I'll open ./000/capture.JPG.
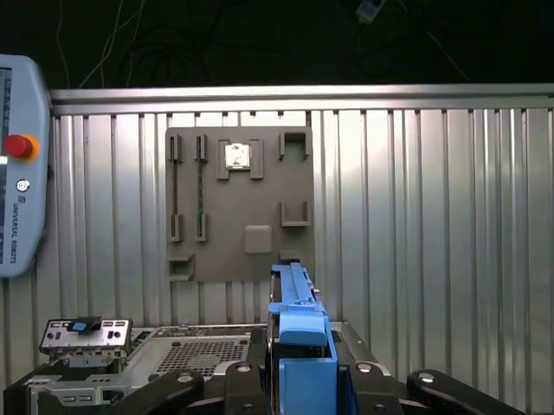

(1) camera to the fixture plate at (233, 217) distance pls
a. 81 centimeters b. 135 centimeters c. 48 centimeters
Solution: c.
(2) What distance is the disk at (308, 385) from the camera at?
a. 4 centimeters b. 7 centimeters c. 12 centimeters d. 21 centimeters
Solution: c.
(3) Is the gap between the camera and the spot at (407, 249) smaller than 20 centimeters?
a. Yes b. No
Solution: b.
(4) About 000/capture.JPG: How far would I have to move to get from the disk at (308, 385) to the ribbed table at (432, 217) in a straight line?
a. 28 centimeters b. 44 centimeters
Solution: b.
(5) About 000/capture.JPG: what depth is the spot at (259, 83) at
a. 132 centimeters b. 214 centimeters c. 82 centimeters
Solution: a.
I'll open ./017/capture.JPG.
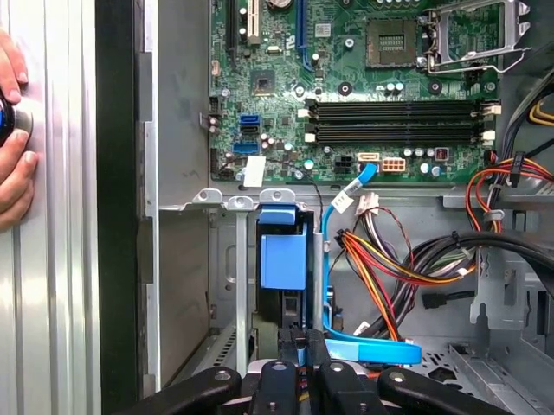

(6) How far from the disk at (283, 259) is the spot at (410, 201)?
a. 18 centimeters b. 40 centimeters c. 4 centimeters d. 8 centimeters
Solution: a.
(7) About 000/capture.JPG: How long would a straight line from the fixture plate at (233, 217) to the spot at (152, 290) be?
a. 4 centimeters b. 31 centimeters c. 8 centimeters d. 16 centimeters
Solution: d.
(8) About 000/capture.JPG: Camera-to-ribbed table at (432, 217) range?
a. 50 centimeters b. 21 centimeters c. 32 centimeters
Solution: a.
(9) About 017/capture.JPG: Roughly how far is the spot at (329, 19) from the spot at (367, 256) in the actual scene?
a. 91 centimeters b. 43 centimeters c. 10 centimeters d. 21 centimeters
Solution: d.
